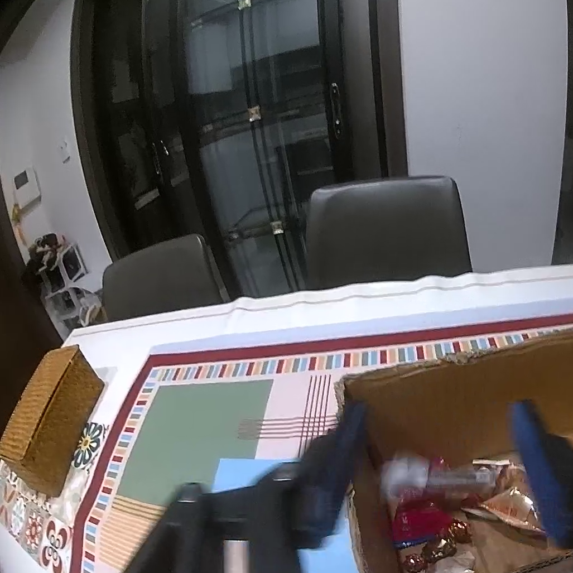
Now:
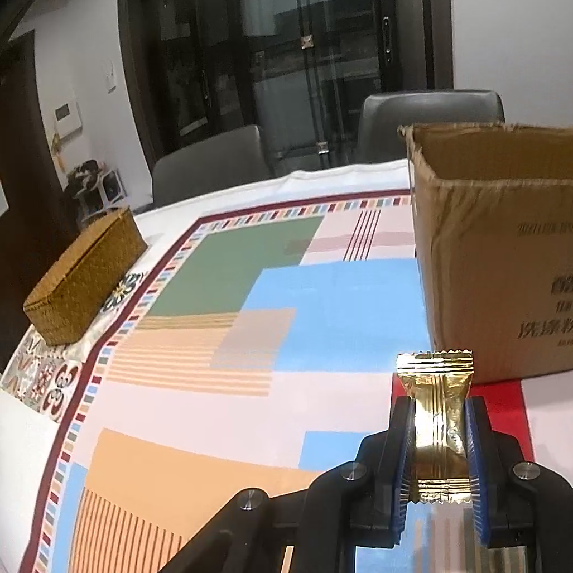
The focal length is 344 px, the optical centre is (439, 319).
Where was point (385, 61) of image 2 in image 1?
[334, 131]
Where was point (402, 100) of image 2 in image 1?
[351, 192]
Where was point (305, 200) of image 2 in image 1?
[252, 348]
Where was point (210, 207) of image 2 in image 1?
[159, 339]
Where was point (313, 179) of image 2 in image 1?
[259, 312]
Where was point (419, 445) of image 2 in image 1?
out of view
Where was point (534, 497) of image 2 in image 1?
on the gripper
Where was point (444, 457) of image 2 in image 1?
out of view
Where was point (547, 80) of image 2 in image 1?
[505, 141]
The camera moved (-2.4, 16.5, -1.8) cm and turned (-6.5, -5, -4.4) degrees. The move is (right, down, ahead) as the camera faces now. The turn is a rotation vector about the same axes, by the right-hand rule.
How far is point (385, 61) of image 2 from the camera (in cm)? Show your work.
In image 1: (334, 131)
Lens distortion: too large to triangulate
Depth by eye ≈ 106.2 cm
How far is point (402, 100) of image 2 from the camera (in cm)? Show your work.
In image 1: (351, 192)
Lens distortion: too large to triangulate
Depth by eye ≈ 74.5 cm
